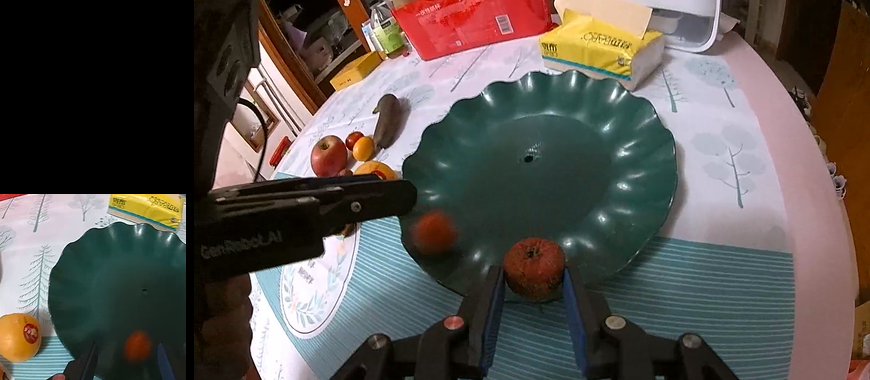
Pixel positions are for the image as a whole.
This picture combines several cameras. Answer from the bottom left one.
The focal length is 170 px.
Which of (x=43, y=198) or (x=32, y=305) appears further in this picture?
(x=43, y=198)

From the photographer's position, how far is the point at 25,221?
0.302 m

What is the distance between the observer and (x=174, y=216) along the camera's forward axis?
0.836 feet

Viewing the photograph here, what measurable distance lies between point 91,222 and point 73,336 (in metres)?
0.209

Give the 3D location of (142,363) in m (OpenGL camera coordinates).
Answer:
(0.052, -0.084, -0.170)

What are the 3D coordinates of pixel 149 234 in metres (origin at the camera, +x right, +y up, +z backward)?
(0.086, 0.084, -0.257)

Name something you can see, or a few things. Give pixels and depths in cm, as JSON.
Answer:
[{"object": "dark green scalloped plate", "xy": [141, 269], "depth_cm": 23.8}, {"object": "yellow tissue pack", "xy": [146, 202], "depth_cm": 26.2}, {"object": "red tomato", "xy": [137, 346], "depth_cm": 18.4}]

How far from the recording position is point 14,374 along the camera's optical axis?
0.558ft

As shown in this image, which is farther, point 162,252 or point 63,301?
point 162,252

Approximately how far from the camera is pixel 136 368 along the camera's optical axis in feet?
0.544

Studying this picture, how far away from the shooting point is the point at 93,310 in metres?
0.207

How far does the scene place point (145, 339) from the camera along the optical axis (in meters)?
0.188

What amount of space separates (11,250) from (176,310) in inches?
10.60

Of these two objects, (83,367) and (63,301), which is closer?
(83,367)

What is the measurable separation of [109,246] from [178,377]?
21.2 centimetres

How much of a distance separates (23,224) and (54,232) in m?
0.072

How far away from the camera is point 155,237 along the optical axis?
25.6cm

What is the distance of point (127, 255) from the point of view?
25.2cm
